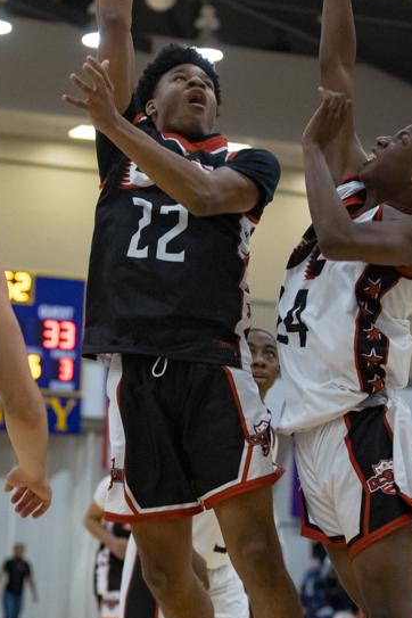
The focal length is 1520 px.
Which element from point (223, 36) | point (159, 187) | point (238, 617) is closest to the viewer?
point (159, 187)

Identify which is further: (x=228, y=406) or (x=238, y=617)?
(x=238, y=617)

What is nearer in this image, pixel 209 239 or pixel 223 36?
pixel 209 239

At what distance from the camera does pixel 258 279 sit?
2669 centimetres

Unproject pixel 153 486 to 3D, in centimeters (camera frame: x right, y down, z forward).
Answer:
(-16, 55, 474)

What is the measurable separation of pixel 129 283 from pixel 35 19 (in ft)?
62.1

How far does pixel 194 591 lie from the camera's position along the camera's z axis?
4.84 meters

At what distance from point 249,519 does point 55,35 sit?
19066mm

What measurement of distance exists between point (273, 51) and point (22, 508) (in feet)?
70.2

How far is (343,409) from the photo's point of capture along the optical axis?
476 centimetres

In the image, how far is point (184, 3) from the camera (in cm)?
2402

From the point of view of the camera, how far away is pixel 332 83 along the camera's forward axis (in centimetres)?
523

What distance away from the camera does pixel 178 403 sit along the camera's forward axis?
4747mm

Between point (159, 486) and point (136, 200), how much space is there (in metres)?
0.92

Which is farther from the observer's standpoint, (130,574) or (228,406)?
(130,574)

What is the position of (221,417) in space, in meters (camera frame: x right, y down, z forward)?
(0.05, 0.33, 4.70)

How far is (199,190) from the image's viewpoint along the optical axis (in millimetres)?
4577

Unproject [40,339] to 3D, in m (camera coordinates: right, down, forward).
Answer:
(-2.48, 0.46, 22.73)

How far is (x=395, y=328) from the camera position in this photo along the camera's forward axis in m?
4.91

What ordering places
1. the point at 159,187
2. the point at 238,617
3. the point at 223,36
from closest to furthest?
the point at 159,187, the point at 238,617, the point at 223,36

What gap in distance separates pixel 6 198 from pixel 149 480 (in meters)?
21.7

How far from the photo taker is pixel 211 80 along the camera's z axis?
17.2 ft

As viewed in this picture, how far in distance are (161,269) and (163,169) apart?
0.38m
